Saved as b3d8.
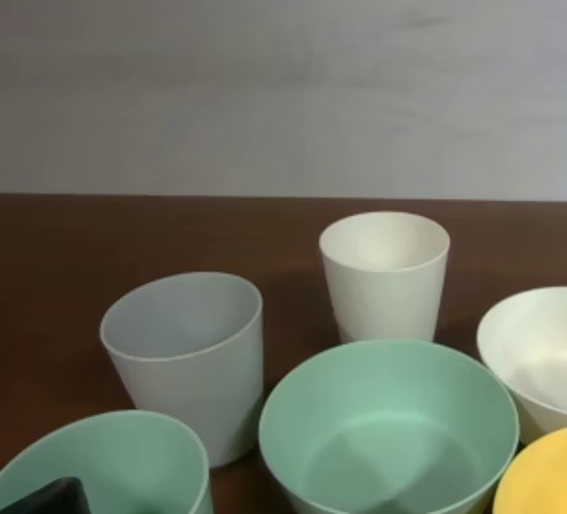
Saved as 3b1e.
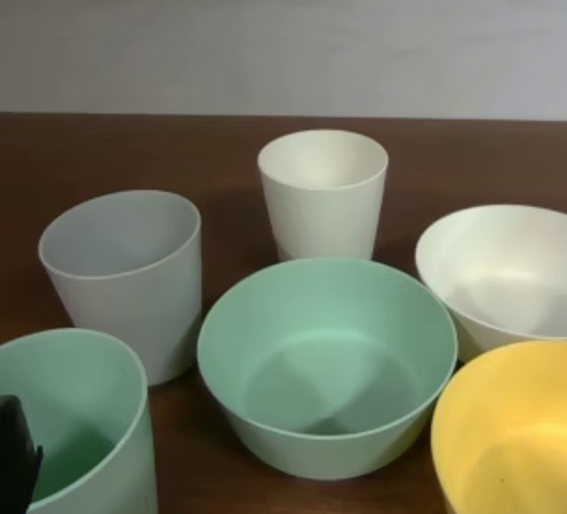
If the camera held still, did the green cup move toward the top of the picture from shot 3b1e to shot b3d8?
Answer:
no
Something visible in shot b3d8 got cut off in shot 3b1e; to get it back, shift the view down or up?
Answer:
up
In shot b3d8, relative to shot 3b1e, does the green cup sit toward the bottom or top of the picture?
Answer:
bottom
